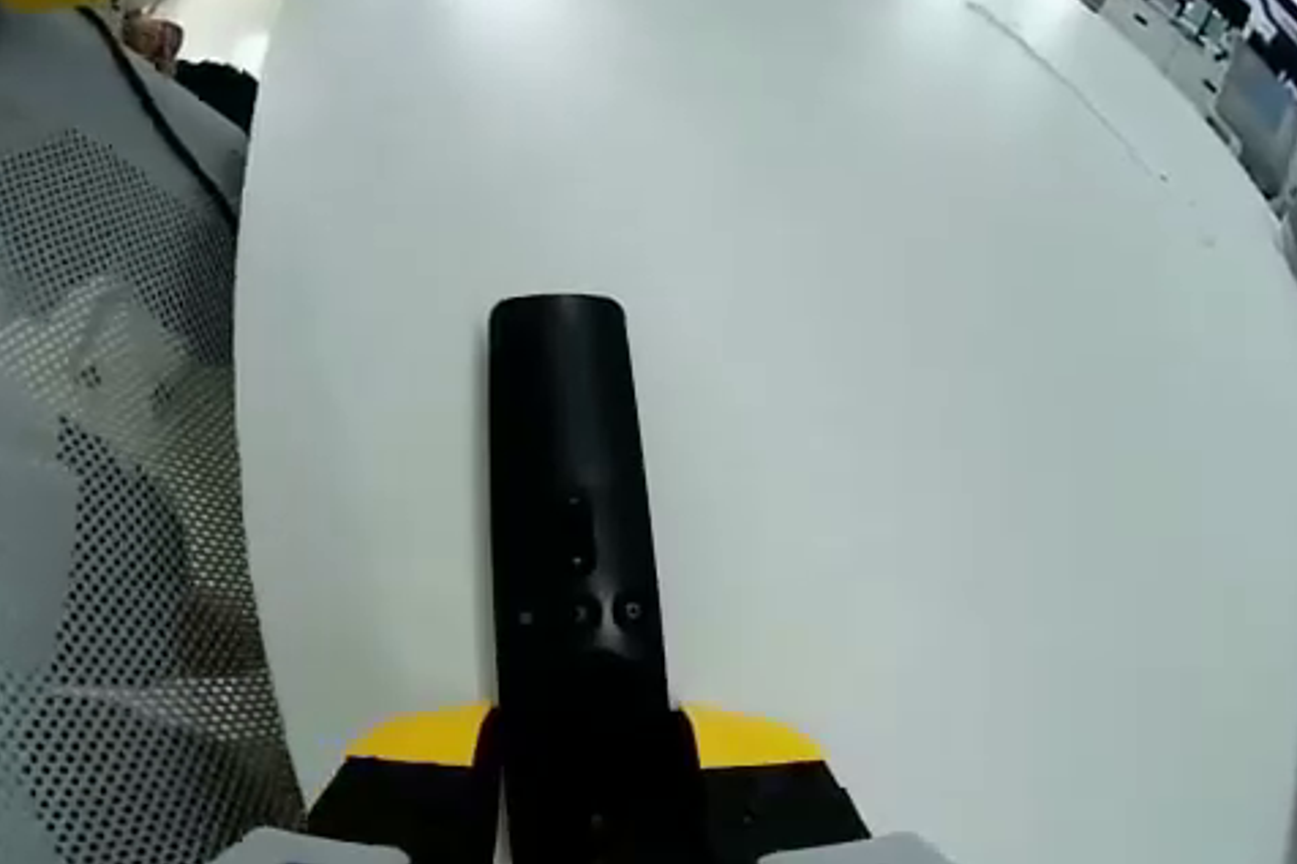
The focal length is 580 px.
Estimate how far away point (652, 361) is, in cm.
16.3
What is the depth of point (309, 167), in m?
0.202
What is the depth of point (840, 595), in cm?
13.7
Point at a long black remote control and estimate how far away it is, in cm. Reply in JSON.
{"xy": [595, 748], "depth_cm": 10.9}
